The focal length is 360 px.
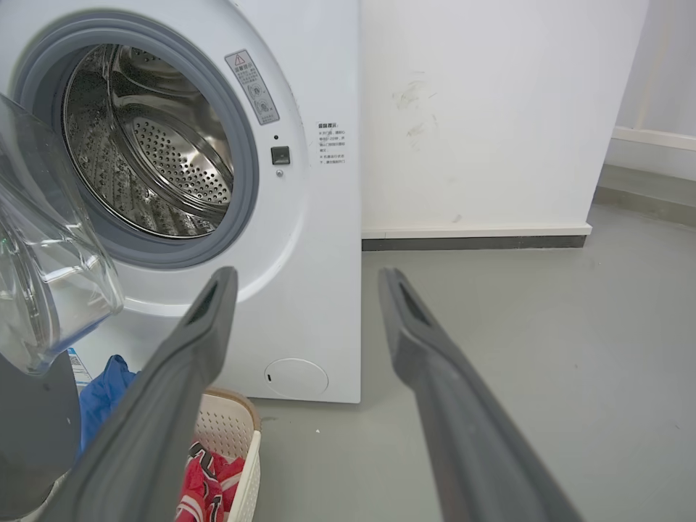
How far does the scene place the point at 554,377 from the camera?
0.755m

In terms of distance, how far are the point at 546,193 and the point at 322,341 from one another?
0.838m

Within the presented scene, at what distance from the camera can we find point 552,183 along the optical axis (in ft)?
3.477

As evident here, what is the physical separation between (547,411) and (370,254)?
612mm

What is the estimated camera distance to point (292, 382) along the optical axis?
2.076 ft

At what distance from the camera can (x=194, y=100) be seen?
0.744 meters

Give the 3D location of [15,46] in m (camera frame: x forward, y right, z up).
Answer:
(0.365, -0.394, 0.257)

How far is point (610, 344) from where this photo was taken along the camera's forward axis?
2.708ft

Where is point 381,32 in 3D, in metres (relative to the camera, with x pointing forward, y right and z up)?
(0.857, 0.078, 0.542)

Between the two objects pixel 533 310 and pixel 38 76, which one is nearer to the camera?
pixel 38 76

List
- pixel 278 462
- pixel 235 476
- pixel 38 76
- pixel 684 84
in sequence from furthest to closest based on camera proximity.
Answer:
pixel 684 84, pixel 278 462, pixel 235 476, pixel 38 76

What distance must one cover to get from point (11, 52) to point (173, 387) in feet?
1.804

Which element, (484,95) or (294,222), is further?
(484,95)

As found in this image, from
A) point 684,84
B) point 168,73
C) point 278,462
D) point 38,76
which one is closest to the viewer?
point 38,76

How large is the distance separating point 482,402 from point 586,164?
3.862 feet

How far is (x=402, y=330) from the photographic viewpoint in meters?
0.087

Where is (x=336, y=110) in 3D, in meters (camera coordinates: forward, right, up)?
(0.388, -0.014, 0.163)

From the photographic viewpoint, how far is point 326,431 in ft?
2.113

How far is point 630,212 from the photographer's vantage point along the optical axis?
1.340 m

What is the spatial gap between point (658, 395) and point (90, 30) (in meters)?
1.057

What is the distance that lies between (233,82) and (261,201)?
14.7cm

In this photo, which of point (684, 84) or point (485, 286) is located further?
point (684, 84)

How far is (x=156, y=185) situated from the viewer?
82.7 centimetres
